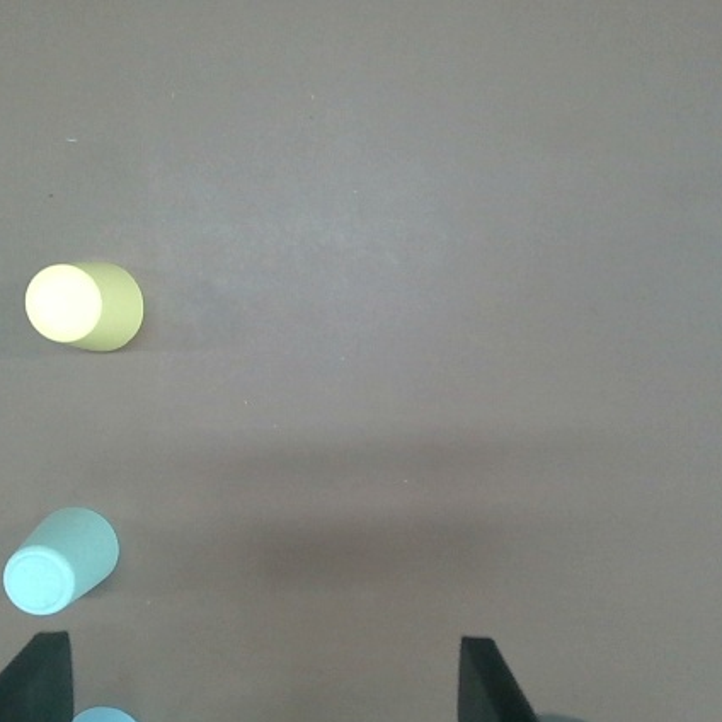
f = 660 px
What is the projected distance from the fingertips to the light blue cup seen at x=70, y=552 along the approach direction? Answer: Something like 0.347 m.
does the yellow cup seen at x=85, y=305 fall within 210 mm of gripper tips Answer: no
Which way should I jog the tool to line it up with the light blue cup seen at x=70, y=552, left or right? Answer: Hmm, left.
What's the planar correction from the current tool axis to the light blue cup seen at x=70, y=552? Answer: You'd move 0.179 m to the left and 0.092 m down.
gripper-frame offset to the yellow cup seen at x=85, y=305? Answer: In the end effector's own frame, reaching the yellow cup seen at x=85, y=305 takes a move of 0.153 m to the left, 0.099 m up and 0.330 m forward.
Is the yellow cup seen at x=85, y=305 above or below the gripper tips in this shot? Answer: The yellow cup seen at x=85, y=305 appears above the gripper tips in the shot.
